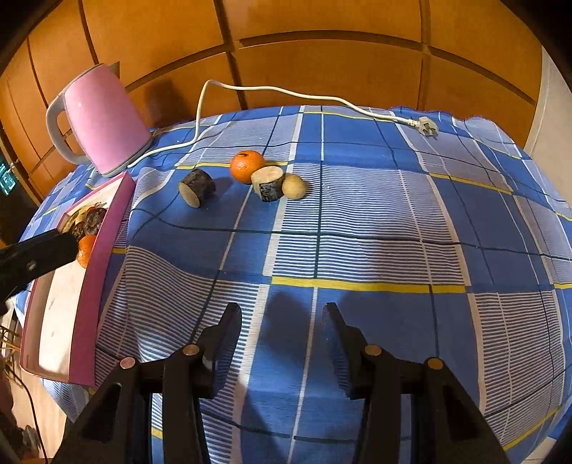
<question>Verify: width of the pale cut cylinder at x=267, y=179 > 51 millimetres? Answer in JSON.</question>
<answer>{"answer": false}</answer>
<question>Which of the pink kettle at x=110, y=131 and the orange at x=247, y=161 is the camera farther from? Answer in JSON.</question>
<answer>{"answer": "pink kettle"}</answer>
